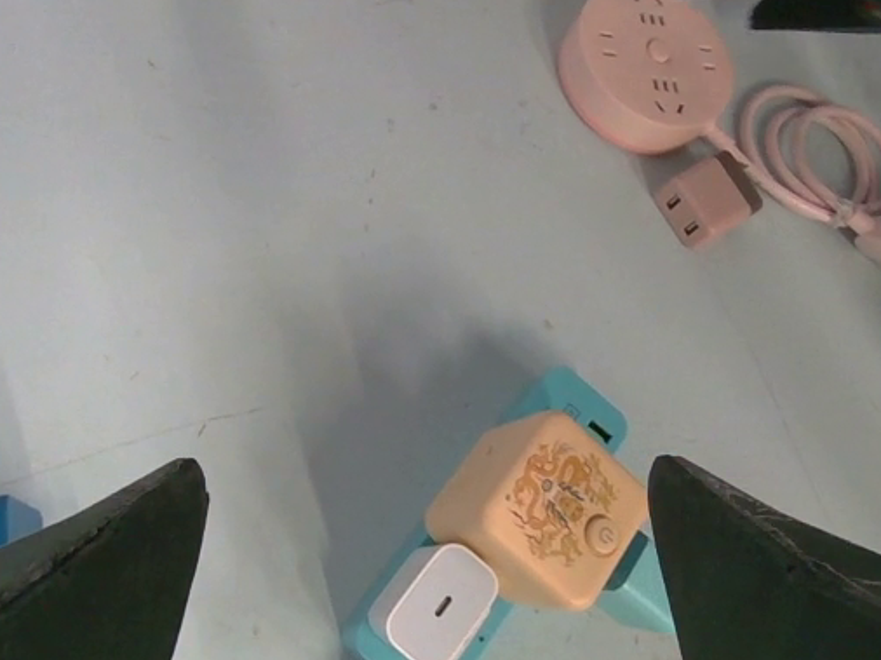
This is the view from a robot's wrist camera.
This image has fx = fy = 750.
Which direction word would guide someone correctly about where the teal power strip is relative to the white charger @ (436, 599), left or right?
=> right
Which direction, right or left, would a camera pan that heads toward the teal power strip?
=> right
